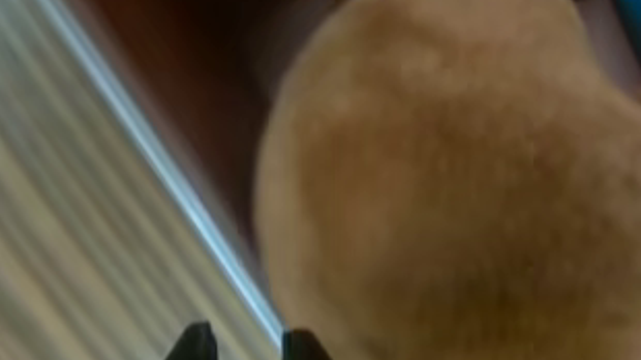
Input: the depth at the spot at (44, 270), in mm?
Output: Its depth is about 232 mm.
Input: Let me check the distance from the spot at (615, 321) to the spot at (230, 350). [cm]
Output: Roughly 16.2 cm.
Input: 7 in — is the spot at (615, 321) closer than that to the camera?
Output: Yes.
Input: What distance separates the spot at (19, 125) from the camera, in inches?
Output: Maybe 8.4 in.
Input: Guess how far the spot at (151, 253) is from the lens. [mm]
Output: I'd say 228 mm.
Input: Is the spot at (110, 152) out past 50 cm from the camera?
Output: No.
